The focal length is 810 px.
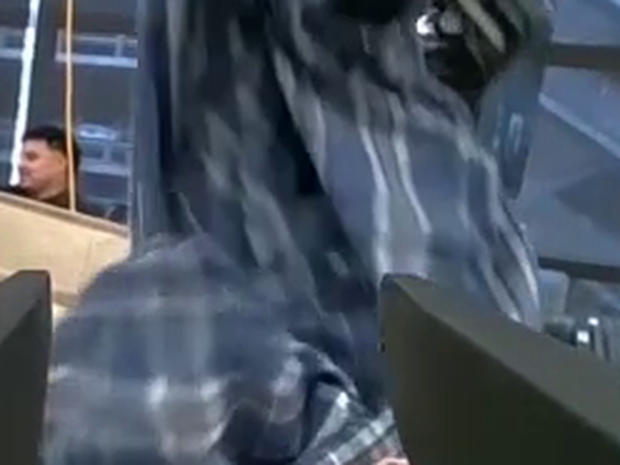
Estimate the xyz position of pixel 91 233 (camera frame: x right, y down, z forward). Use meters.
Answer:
(-0.197, 0.002, 0.713)

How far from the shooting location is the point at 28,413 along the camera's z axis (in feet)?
0.292

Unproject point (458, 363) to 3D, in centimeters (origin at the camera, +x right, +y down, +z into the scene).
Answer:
(1.5, 1.3, 9.1)

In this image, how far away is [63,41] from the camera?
295.1 cm

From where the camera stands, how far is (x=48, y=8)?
2945 mm

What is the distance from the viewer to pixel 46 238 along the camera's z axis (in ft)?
2.339

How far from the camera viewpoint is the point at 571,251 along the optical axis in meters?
3.042

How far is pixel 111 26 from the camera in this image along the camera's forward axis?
9.699 ft

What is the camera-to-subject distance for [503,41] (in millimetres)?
401

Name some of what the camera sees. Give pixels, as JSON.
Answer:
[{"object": "shirt", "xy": [321, 213]}, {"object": "person", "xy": [46, 168]}]

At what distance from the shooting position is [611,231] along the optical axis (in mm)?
3036
